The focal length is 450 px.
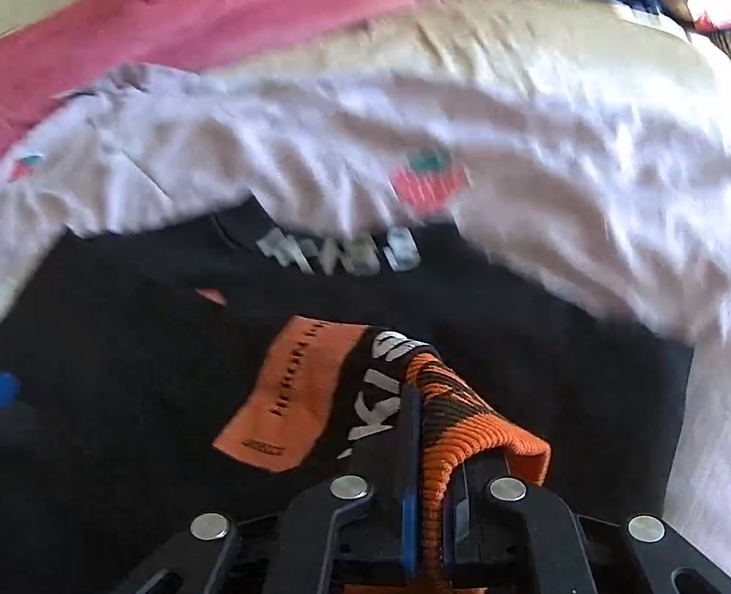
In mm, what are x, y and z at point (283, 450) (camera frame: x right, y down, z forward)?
(-34, 60, 168)

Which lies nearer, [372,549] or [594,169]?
[372,549]

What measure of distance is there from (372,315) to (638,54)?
807 mm

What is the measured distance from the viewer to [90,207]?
33.3 cm

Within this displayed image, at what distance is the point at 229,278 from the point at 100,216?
0.171 m

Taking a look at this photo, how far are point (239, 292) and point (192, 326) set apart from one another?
0.123ft

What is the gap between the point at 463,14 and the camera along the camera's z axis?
0.849 meters

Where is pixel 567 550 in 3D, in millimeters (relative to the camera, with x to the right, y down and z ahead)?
(30, 41, 57)

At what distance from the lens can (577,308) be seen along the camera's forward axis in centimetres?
20.8

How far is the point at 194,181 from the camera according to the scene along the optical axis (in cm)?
33.5

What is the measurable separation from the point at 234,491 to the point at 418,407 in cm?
9.6

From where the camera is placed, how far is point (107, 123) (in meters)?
0.482

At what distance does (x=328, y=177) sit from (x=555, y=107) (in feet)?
0.775

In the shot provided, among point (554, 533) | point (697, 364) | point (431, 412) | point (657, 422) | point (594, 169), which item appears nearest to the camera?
point (554, 533)

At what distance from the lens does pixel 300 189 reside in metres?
0.310

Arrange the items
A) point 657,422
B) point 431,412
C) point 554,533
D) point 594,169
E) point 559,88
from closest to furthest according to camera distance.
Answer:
1. point 554,533
2. point 431,412
3. point 657,422
4. point 594,169
5. point 559,88

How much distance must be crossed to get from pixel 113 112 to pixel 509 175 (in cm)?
55.0

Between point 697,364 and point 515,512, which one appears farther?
point 697,364

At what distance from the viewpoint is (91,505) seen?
0.154m

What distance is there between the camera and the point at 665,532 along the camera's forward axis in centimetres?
5.6

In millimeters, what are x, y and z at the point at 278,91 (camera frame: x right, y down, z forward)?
(-101, -223, 450)

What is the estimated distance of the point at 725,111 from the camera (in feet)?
1.495

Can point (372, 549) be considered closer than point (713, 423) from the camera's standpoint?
Yes
